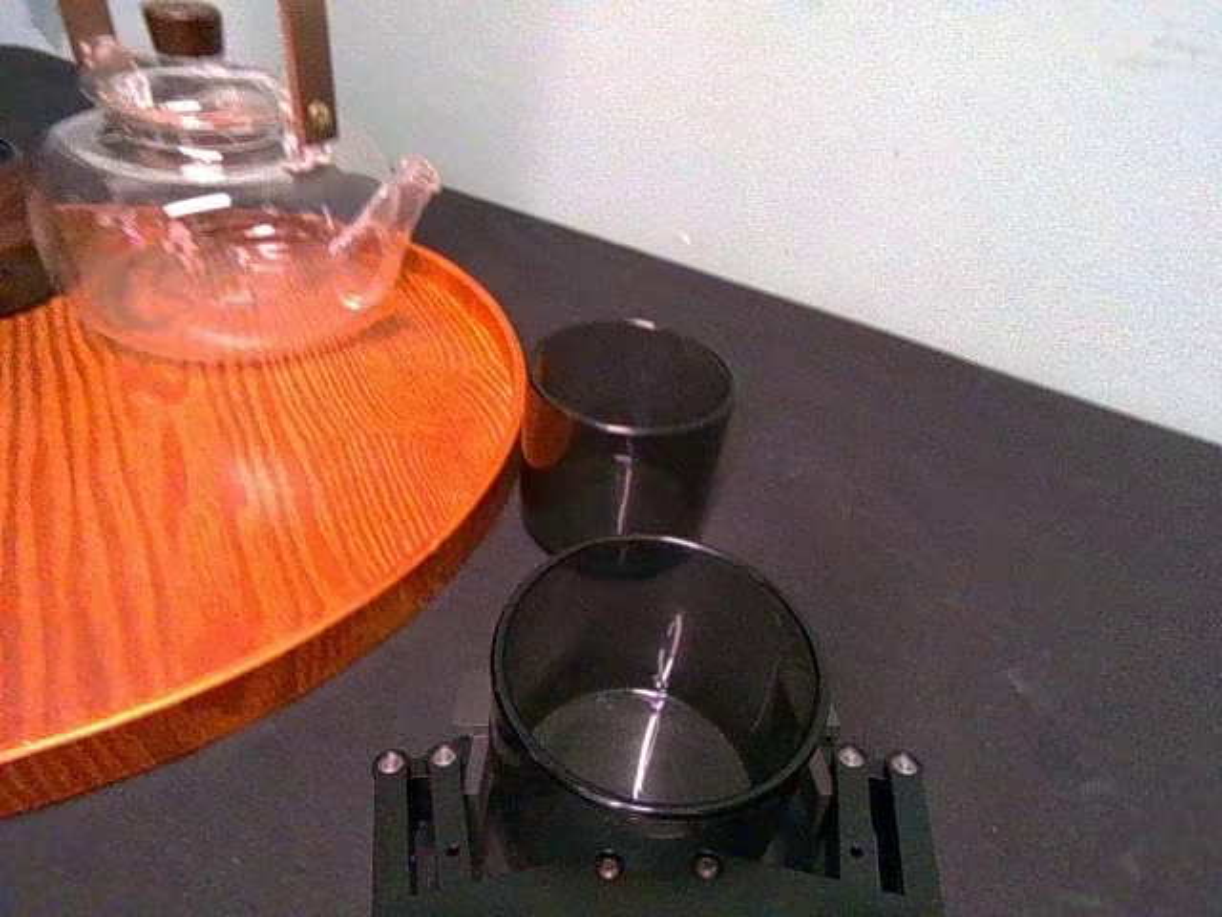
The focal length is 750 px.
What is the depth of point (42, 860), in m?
0.162
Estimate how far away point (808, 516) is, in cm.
27.7
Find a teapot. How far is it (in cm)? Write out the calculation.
Position in the image: (210, 224)
Opposite edges: (233, 63), (233, 356)
Size in pixels = 356 − 63 = 293 px
Physical size ≈ 11.4 cm
Depth = focal length × physical size / size in pixels = 750 × 11.4 / 293 = 29.2 cm
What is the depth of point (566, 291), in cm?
40.6
